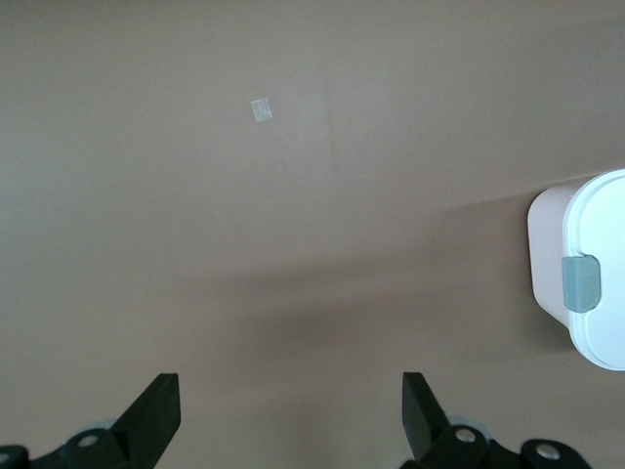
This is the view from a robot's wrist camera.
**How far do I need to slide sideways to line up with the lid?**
right 322 mm

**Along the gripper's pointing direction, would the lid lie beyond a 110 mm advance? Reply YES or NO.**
YES

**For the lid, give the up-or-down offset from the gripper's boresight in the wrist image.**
up 12 mm

